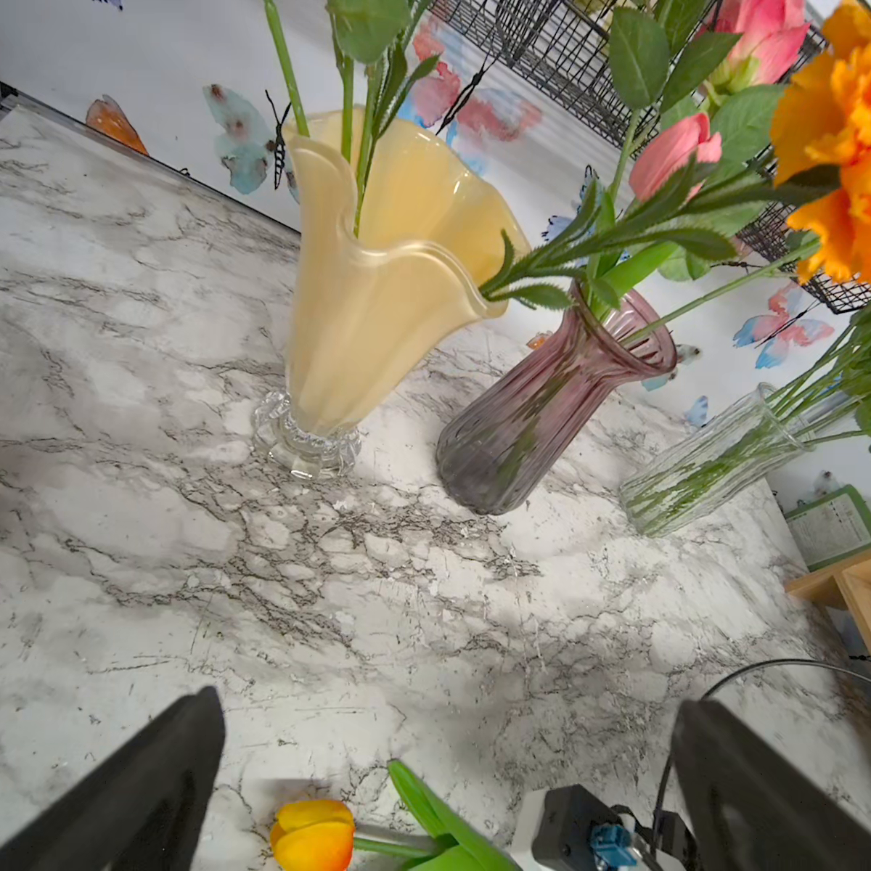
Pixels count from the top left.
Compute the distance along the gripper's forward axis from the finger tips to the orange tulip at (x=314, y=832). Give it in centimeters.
Counting only the direction the gripper points, the orange tulip at (x=314, y=832) is ahead of the jaw tips by 7.0 cm.
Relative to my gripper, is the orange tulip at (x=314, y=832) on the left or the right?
Compared with the jaws, the orange tulip at (x=314, y=832) is off to the left.
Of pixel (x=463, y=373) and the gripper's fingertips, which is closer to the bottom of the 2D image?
The gripper's fingertips are nearer the bottom of the 2D image than pixel (x=463, y=373).
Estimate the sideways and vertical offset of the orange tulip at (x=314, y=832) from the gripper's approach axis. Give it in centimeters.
The in-plane displacement from the gripper axis to the orange tulip at (x=314, y=832) amounts to 6.4 cm left and 17.8 cm down.
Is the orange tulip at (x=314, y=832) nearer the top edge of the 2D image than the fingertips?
No.
